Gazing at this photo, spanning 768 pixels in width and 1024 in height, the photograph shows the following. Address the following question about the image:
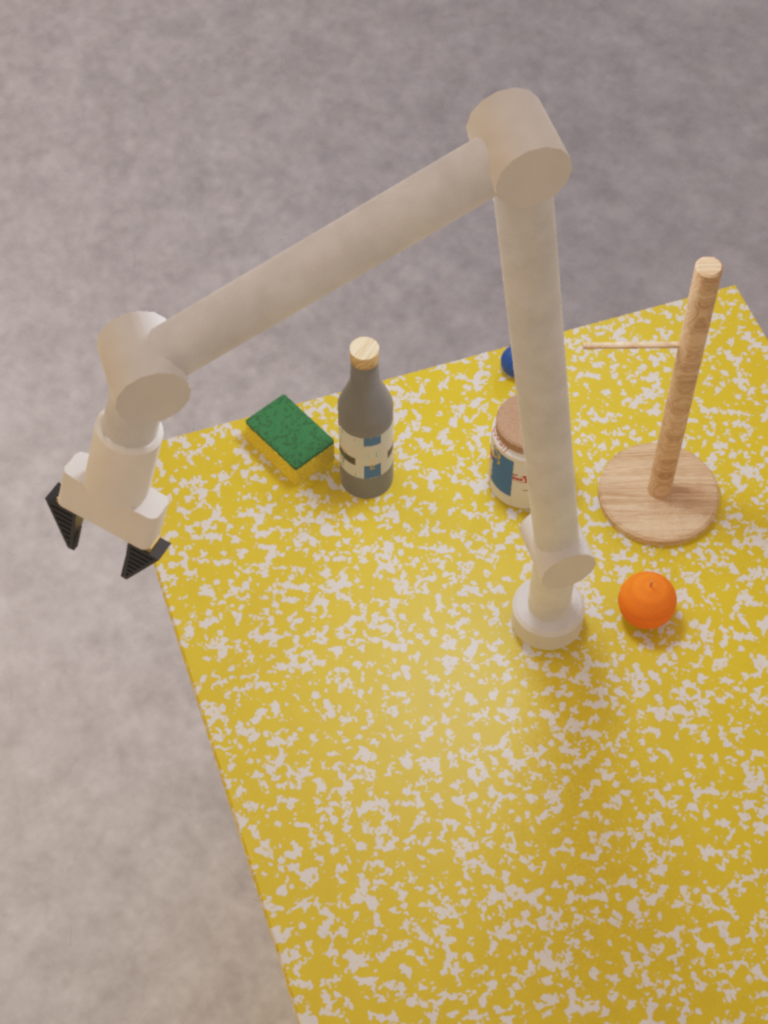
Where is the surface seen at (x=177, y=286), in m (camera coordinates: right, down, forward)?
(-0.361, -0.394, 3.079)

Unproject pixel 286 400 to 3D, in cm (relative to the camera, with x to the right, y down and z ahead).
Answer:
(-11.1, -12.7, 201.4)

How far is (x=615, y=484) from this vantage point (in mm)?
1977

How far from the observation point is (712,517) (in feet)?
6.412

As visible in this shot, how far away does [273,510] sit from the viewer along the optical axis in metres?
1.975

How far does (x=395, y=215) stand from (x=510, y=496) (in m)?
0.718

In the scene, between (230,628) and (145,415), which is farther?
(230,628)

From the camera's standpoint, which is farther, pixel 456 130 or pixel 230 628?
pixel 456 130

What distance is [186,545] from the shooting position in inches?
76.76

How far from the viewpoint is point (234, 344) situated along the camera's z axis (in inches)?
52.16

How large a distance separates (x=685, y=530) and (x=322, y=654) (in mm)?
425

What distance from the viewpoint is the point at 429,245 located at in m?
3.131

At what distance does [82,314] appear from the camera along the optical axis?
3.044 meters

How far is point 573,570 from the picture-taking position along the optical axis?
1.756 m

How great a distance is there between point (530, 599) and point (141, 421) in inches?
24.48

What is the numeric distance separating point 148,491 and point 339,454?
531 millimetres

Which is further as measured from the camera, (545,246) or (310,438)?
(310,438)
